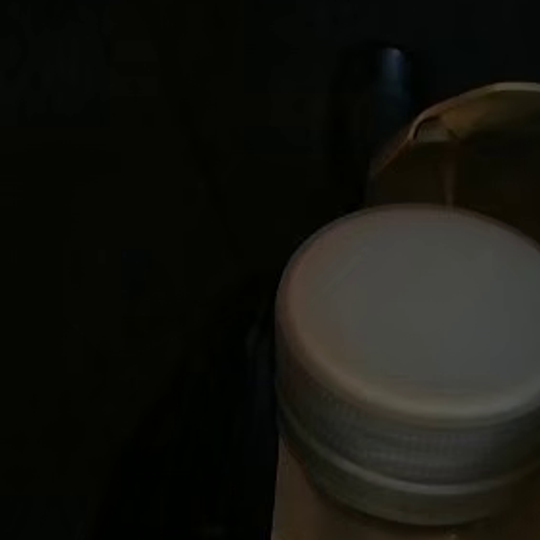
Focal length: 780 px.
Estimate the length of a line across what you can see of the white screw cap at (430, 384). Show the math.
Actual span ≈ 3.8 cm
Endpoints: (430, 206), (430, 525)
Span in the image = 525 - 206 = 319 px
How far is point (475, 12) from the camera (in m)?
0.643
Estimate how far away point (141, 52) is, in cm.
71.6
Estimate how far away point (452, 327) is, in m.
0.086
